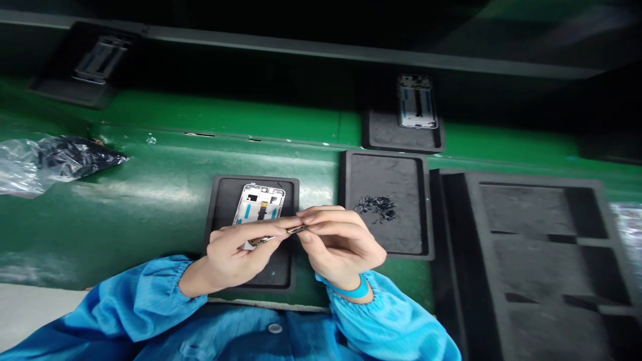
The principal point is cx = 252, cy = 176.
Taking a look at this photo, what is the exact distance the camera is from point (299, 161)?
1.037 feet

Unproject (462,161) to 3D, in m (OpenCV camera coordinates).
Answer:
(0.453, -0.043, 0.338)

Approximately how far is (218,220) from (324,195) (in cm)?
21.1

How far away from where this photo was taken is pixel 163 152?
0.318 m

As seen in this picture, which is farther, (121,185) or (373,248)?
(121,185)

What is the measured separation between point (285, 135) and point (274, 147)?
0.050 m

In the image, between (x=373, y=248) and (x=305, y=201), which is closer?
(x=373, y=248)

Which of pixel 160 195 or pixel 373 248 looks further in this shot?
pixel 160 195

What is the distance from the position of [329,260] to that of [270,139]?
0.276m

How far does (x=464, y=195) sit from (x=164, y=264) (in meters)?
0.500

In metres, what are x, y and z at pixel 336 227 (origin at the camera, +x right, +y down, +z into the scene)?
(0.081, 0.065, 0.150)

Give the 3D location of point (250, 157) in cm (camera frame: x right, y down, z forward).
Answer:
(-0.3, -5.2, 31.6)

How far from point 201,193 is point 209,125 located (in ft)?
0.632

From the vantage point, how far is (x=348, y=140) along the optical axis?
13.19 inches

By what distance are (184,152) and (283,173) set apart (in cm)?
20.8

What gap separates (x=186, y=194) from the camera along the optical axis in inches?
11.89

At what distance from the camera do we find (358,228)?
0.492 feet

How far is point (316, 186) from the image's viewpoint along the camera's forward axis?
308mm

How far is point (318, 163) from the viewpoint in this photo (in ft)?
1.037

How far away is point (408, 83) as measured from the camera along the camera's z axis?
0.349 meters

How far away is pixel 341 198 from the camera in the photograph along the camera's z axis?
29.2cm
